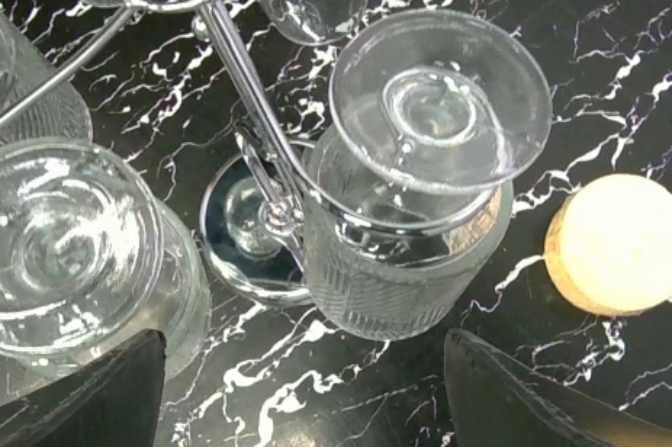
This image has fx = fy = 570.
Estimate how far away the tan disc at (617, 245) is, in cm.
43.0
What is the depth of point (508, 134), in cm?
14.4
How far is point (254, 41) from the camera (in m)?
0.531
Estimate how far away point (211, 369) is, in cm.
47.0
